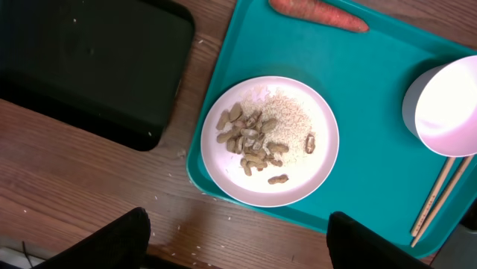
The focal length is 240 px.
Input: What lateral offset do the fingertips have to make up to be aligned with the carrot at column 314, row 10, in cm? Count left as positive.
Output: -8.7
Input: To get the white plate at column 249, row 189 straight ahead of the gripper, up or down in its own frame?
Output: down
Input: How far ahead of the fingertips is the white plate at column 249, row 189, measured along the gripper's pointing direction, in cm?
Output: 22.0
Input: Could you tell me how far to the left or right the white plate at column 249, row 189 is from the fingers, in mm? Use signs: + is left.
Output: -15
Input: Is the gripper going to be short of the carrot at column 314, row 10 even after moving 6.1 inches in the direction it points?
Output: Yes.
